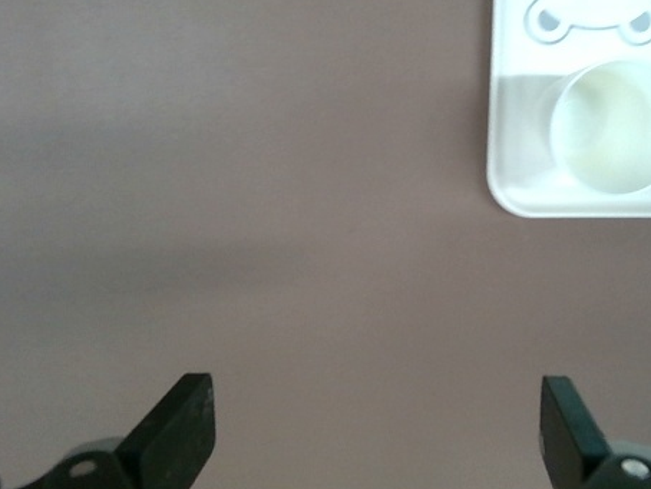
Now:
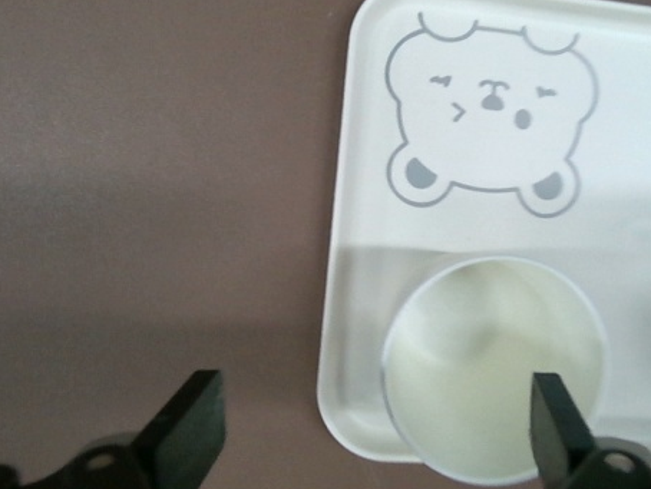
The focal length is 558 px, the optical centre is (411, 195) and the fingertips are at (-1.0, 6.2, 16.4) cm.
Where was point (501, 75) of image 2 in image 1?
out of view
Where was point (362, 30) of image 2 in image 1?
out of view
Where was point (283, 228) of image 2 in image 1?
[456, 68]
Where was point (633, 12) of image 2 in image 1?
out of view
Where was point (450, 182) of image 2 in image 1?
[570, 25]
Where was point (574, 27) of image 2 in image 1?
out of view
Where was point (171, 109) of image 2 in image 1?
out of view
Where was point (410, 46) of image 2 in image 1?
out of view
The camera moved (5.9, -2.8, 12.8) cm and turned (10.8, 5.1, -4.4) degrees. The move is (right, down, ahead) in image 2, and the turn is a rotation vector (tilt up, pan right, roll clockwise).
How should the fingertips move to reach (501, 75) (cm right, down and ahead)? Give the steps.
Same point in image 1: out of view, so can't triangulate
Estimated depth ≈ 26.4 cm
Right of the camera = (x - centre x) × depth / focal length = (501 - 411) × 26.4 / 558 = 4.3 cm
Down from the camera = (y - centre y) × depth / focal length = (75 - 195) × 26.4 / 558 = -5.7 cm
Offset = (right, down, depth) - fingertips = (4.3, -5.7, 26.4) - (-1.0, 6.2, 16.4) = (5.3, -11.9, 10.0) cm
Between the fingers? no
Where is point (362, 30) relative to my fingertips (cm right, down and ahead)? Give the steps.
Same point in image 1: out of view, so can't triangulate
Estimated depth ≈ 25.0 cm
Right of the camera = (x - centre x) × depth / focal length = (362 - 411) × 25.0 / 558 = -2.2 cm
Down from the camera = (y - centre y) × depth / focal length = (30 - 195) × 25.0 / 558 = -7.4 cm
Offset = (right, down, depth) - fingertips = (-2.2, -7.4, 25.0) - (-1.0, 6.2, 16.4) = (-1.2, -13.6, 8.6) cm
Between the fingers? no
